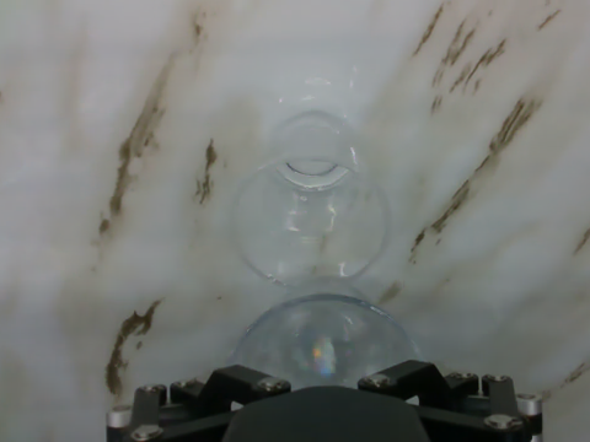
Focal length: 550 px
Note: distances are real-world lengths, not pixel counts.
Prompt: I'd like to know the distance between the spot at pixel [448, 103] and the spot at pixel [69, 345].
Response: It's about 31.9cm.

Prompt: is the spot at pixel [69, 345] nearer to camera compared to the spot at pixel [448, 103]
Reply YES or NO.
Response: NO.

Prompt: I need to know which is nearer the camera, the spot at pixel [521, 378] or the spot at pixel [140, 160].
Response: The spot at pixel [140, 160] is nearer.

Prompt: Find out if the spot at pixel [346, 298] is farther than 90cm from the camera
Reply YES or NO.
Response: NO.

